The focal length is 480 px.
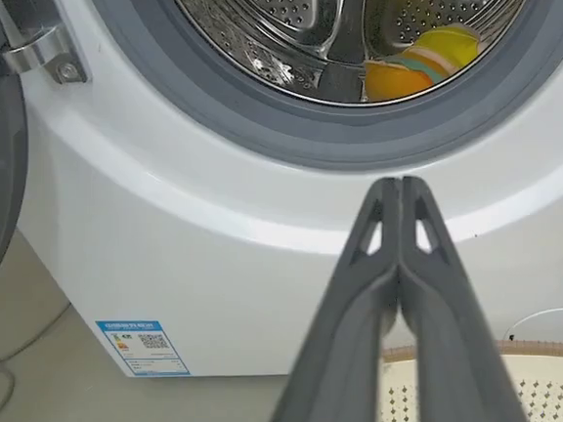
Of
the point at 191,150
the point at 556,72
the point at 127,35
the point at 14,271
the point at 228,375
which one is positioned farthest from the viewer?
the point at 14,271

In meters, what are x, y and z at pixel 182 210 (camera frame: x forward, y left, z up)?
(0.443, 0.081, 0.001)

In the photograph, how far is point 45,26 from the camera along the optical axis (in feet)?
1.185

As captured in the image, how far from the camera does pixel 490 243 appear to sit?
1.296 feet

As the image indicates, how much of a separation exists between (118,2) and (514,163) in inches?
12.29

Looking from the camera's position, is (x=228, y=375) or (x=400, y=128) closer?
(x=400, y=128)

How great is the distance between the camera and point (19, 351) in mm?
769

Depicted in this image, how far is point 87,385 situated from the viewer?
0.697 m

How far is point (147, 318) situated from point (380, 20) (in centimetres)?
50.1

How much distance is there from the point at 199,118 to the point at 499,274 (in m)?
0.294

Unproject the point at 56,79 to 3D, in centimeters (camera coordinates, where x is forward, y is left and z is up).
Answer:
(39.1, 16.2, 9.8)

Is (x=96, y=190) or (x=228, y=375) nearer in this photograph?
(x=96, y=190)

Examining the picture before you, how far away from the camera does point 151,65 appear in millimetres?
370

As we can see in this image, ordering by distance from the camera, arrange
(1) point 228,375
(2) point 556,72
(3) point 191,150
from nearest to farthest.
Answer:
1. (2) point 556,72
2. (3) point 191,150
3. (1) point 228,375

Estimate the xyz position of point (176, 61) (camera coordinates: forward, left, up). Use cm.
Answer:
(37.5, 7.7, 11.1)

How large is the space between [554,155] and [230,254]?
0.972ft

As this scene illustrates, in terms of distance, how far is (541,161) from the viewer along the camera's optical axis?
35.0cm

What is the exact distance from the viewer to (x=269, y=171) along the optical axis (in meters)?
0.418

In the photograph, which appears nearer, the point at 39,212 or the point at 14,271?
the point at 39,212

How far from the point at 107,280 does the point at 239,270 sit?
0.134 metres

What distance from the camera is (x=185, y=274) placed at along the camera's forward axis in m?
0.494

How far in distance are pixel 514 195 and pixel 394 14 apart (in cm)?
41.1

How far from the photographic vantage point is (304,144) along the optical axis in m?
0.393
